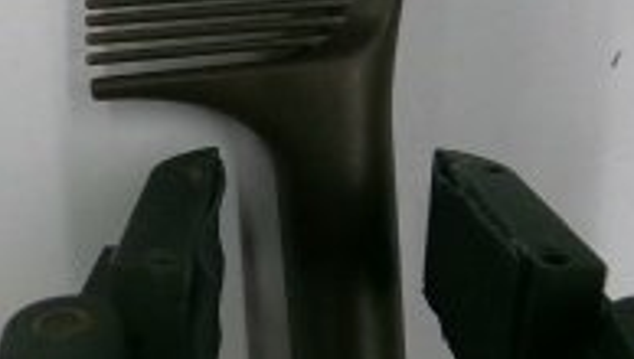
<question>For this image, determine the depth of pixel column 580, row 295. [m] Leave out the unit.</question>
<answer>0.073</answer>
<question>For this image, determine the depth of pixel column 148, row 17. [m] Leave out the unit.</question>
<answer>0.096</answer>
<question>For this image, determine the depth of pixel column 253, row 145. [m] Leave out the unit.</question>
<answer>0.109</answer>
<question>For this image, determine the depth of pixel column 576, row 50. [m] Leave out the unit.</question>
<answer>0.133</answer>
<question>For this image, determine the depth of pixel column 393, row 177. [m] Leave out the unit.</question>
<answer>0.094</answer>
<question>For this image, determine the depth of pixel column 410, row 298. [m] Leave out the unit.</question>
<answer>0.116</answer>
